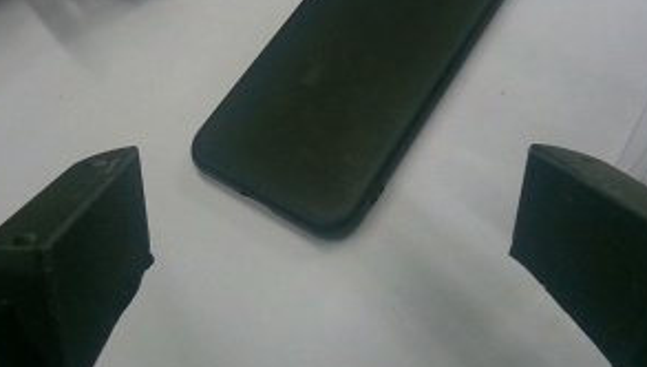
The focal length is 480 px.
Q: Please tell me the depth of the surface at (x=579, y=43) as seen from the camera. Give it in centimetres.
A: Approx. 17.2 cm
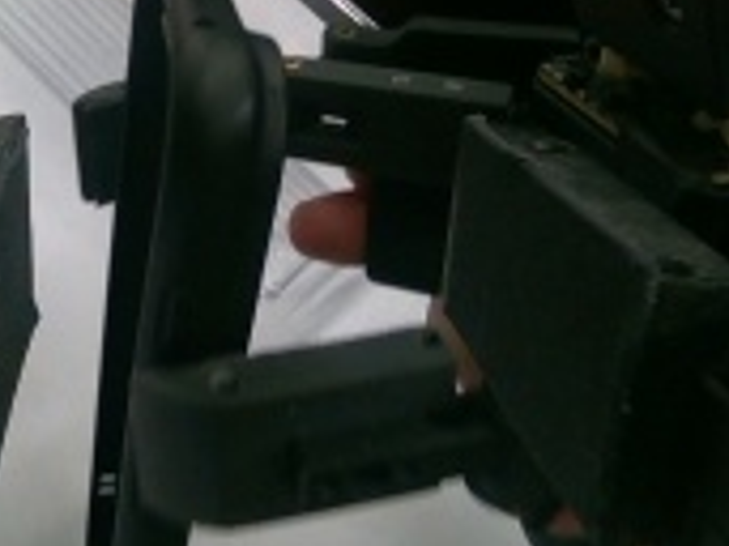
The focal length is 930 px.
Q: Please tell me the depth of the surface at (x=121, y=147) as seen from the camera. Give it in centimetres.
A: Approx. 18.1 cm
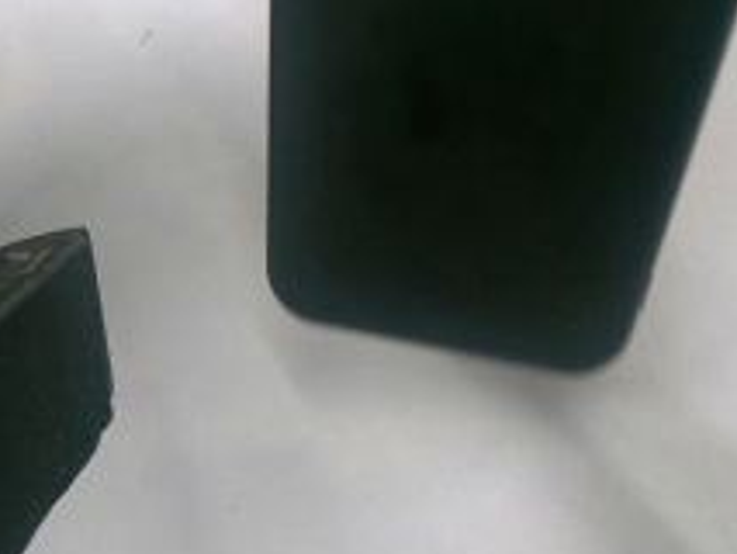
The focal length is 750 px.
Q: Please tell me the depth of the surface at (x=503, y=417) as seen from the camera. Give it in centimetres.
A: Approx. 18.0 cm
